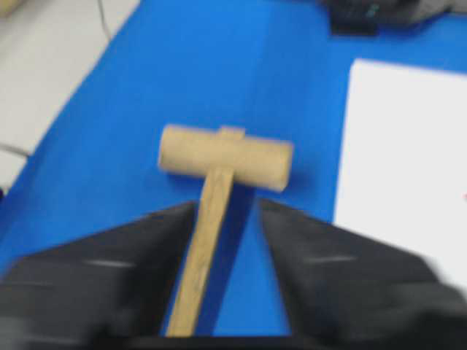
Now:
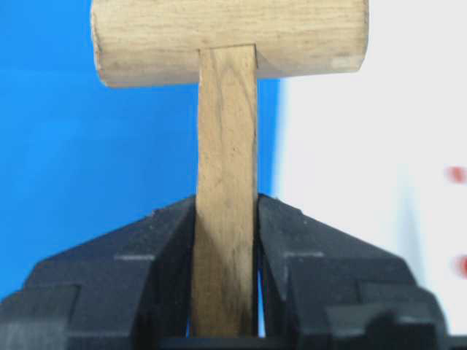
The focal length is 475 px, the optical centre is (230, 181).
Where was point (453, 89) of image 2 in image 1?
out of view
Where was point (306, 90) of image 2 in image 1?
[374, 116]
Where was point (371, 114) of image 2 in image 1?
[422, 140]
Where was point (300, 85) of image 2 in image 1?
[370, 112]
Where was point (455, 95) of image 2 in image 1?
out of view
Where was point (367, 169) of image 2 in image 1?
[414, 176]
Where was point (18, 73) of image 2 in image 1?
[158, 68]
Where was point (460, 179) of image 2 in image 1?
out of view
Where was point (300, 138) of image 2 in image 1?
[366, 147]
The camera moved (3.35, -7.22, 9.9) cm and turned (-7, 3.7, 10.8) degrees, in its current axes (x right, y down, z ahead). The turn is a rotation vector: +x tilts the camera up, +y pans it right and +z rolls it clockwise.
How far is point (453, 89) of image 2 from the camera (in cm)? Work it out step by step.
Same point in image 1: out of view, so can't triangulate
Depth by eye ≈ 33.7 cm
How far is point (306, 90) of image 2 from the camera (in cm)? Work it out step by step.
Same point in image 1: (374, 116)
Lens distortion: small
Corrected for the turn = (374, 116) rotated by (7, -3.7, -10.8) degrees = (324, 34)
Parallax in y = 34 − 90 = -56 px
Pixels from centre = 34 − 181 = -147 px
Depth = (focal length × move down − pixels from centre × move ahead) / parallax = (475 × (-7.22) − (-147) × 9.9) / (-56) = (-3429.5 − (-1455.3)) / (-56) = -1974.2 / (-56) = 35.3 cm
